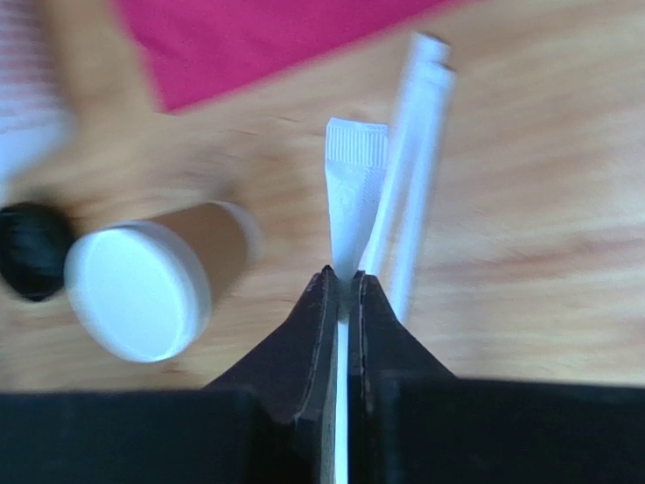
Which one is deeper in the image, the kraft paper cup at <145, 285> or the paper-wrapped straw at <357, 173>?
the kraft paper cup
How much distance separates the camera from the worktop at <643, 232>? Roughly is fine.
32 centimeters
Give the depth of the spot at <409, 192> relative to the camera. Roughly is fine.
37 centimeters
